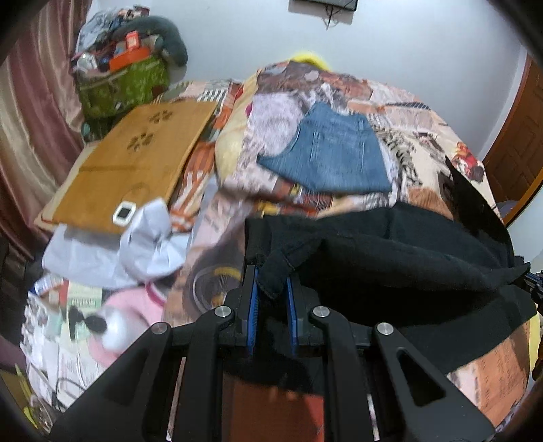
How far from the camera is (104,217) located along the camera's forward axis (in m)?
0.30

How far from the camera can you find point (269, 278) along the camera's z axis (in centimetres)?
10.1

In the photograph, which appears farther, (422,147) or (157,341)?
(422,147)

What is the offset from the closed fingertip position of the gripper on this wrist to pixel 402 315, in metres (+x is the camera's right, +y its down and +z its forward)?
(0.108, 0.044, 0.005)

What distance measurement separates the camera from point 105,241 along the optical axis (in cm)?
34.3

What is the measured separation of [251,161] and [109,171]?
33.8cm

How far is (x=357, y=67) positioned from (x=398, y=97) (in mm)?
826

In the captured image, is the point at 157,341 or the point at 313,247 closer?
the point at 157,341

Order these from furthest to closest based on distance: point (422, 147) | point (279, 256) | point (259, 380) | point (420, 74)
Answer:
point (420, 74) → point (422, 147) → point (259, 380) → point (279, 256)

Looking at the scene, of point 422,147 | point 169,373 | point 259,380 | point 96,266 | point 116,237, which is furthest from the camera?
point 422,147

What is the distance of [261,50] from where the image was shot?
3.423 ft

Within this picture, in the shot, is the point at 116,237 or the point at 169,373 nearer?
the point at 169,373

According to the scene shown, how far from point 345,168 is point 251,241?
25.4 centimetres

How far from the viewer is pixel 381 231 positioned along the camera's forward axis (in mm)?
212

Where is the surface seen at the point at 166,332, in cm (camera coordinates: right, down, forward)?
(-3.9, 4.1, 6.1)

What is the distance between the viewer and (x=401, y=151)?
1.243 feet

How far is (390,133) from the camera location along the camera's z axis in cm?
46.3

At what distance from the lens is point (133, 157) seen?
39.5cm

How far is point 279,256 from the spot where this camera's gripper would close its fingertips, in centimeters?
2.9

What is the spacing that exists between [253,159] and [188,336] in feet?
1.10

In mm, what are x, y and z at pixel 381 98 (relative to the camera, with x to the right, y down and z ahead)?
(382, -422, 566)

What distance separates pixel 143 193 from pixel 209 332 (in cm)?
36.4

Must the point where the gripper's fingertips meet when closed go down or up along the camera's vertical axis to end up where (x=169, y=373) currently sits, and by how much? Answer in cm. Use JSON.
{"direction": "down", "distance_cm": 1.8}

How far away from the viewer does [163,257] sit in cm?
29.7

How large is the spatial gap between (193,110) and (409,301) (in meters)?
0.67

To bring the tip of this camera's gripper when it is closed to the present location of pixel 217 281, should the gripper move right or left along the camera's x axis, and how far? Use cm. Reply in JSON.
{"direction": "left", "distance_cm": 6.4}

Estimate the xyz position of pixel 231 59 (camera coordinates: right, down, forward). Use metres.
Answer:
(-0.280, -1.086, 1.097)
